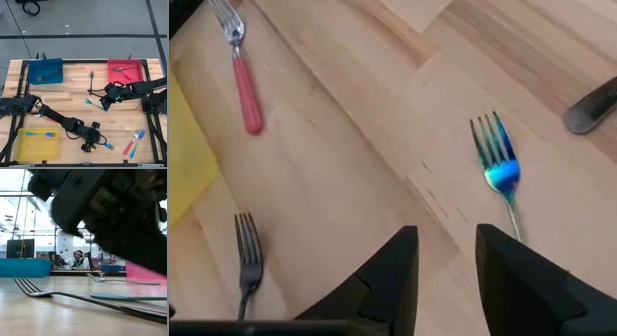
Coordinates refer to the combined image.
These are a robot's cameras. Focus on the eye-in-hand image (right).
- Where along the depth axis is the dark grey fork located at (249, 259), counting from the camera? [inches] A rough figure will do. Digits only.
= 14
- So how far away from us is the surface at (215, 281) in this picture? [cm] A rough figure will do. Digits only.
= 36
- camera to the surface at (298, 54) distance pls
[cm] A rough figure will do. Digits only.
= 40
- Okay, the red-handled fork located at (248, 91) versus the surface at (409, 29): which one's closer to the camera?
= surface at (409, 29)
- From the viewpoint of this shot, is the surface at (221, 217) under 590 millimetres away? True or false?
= true
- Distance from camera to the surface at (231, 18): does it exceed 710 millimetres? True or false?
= false
